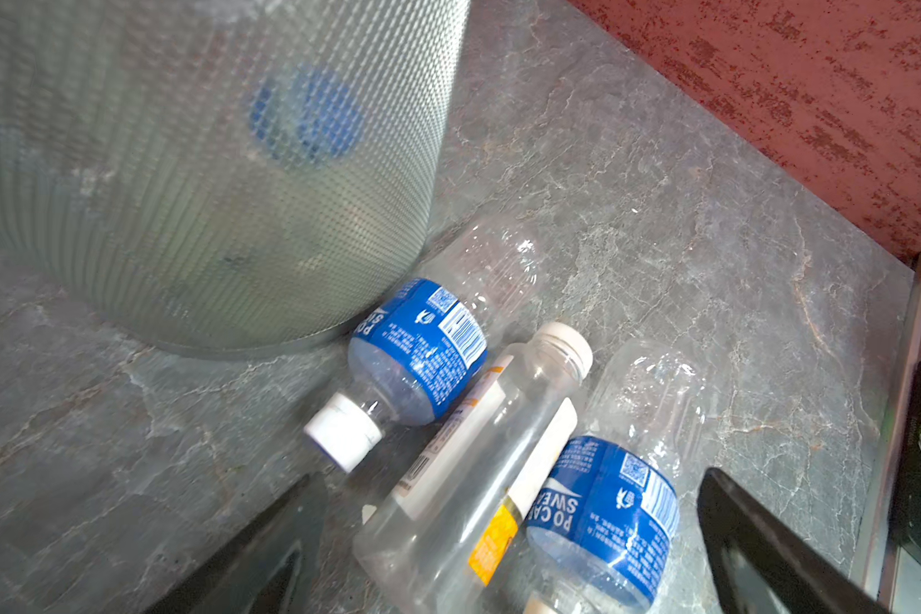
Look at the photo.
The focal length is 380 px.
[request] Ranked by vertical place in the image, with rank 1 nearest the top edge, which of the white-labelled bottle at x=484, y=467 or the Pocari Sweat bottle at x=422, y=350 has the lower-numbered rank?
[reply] The Pocari Sweat bottle
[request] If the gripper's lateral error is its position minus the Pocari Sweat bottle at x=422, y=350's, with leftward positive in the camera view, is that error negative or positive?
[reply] Negative
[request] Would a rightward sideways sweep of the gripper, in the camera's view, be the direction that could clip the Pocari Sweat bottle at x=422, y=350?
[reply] No
